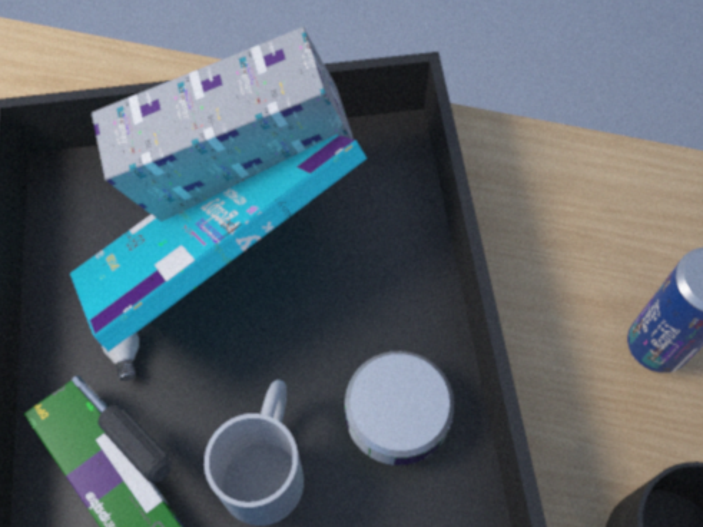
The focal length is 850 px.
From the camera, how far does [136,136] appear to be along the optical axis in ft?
2.09

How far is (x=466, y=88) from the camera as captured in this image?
160.3cm

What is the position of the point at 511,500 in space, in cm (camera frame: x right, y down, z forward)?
(12.0, 17.8, 64.1)

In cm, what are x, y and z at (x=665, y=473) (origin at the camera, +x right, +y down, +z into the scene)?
(21.5, 14.4, 58.6)

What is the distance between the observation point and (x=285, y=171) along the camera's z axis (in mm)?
662

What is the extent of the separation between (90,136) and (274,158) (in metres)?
0.22

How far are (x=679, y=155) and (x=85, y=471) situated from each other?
59.5 centimetres

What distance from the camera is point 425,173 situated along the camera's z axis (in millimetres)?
794

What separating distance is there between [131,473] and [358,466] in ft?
0.57

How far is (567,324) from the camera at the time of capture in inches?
28.75

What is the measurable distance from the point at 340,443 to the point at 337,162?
8.83 inches

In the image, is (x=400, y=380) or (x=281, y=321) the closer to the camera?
(x=400, y=380)

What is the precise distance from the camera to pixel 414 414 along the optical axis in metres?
0.66

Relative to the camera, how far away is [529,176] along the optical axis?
31.32 inches

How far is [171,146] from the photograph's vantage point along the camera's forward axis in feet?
2.06
